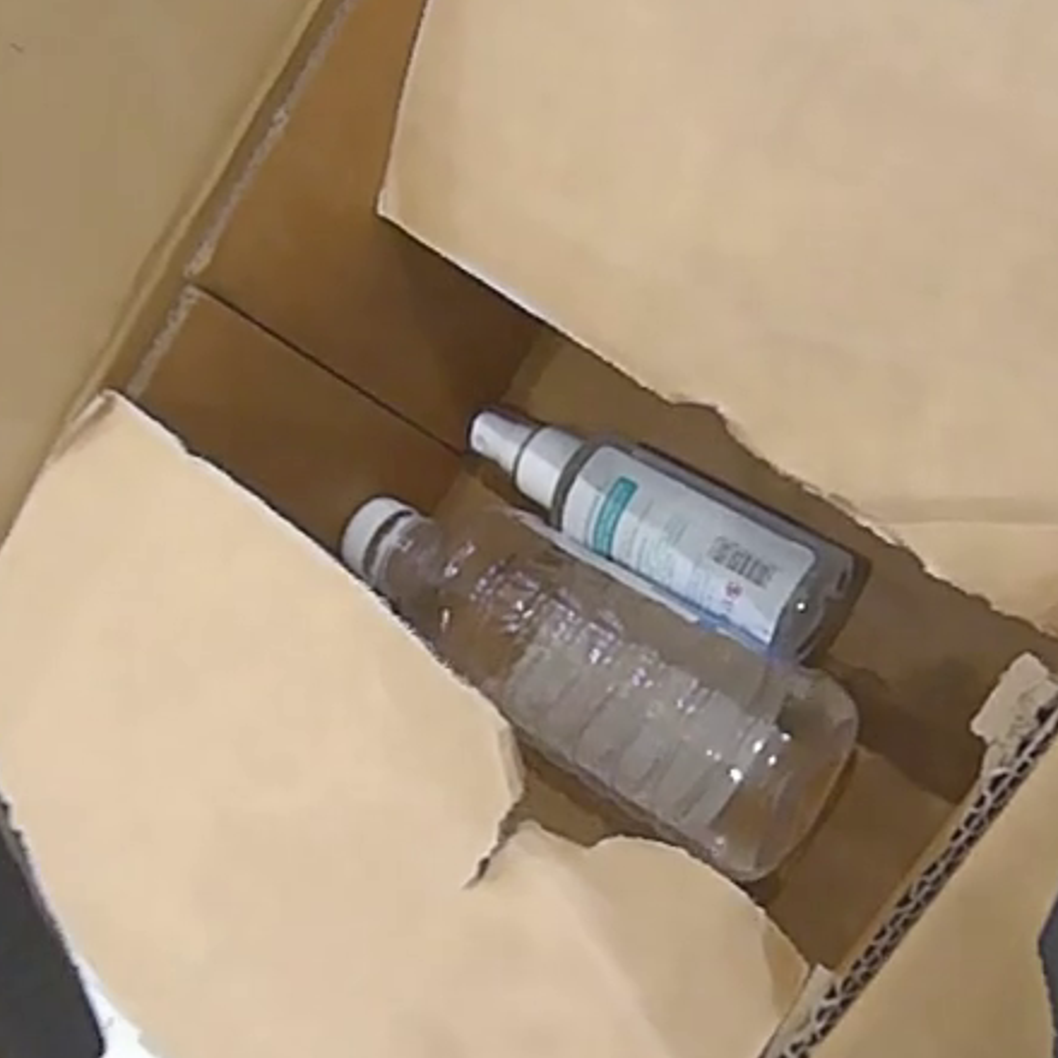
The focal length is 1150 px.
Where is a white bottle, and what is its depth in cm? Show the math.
Position in the image: (638, 508)
Edge pixels: (628, 571), (682, 466)
Size in pixels = √((682 - 628)² + (571 - 466)²) = 118 px
Physical size ≈ 3.8 cm
Depth = focal length × physical size / size in pixels = 1150 × 3.8 / 118 = 37.0 cm
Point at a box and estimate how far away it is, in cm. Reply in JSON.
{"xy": [167, 68], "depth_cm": 27.9}
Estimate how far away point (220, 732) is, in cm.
26.5
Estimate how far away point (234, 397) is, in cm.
33.5
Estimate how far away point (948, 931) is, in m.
0.197
